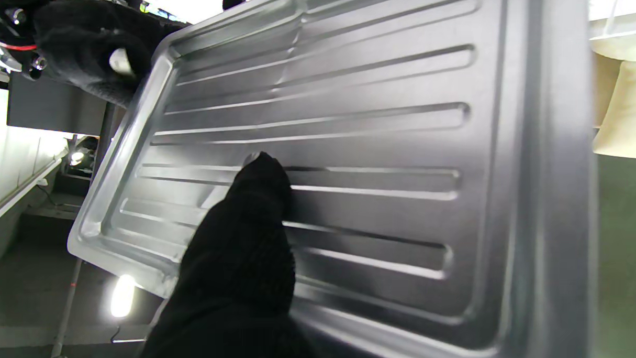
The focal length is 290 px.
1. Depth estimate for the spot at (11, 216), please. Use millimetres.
In this image, the depth of the spot at (11, 216) is roughly 3386 mm.
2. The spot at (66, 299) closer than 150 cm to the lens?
No.
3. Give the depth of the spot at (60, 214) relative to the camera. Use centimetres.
The camera sees the spot at (60, 214) at a depth of 419.6 cm.
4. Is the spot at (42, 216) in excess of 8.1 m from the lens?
No.
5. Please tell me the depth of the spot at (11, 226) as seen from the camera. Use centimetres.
Along the camera's viewing axis, the spot at (11, 226) is 339.2 cm out.
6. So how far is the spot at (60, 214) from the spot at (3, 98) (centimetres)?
The spot at (60, 214) and the spot at (3, 98) are 192.2 cm apart.
